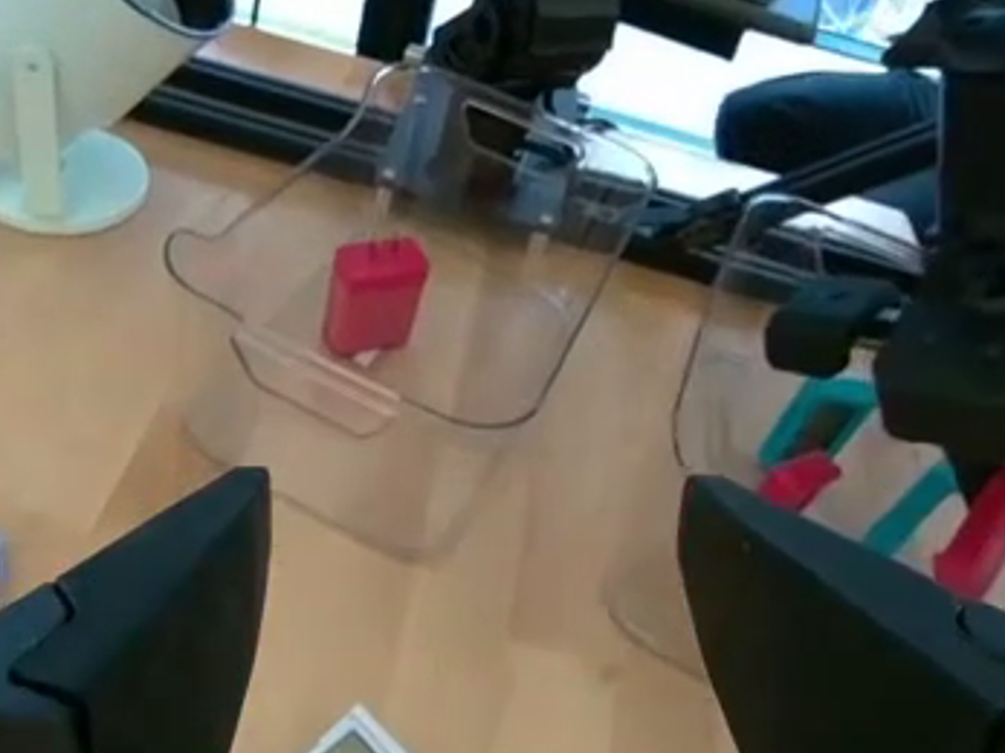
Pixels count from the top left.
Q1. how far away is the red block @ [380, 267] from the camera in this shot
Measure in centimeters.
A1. roughly 48.1 cm

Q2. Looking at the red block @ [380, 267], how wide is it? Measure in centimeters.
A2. roughly 4.7 cm

